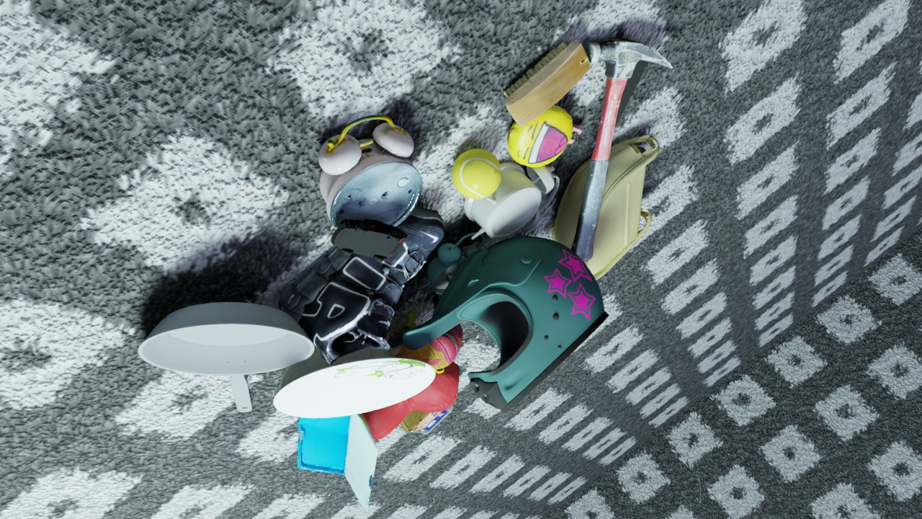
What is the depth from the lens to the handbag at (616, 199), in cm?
109.5
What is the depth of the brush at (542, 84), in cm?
82.4
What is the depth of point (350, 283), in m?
0.809
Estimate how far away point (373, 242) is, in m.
0.750
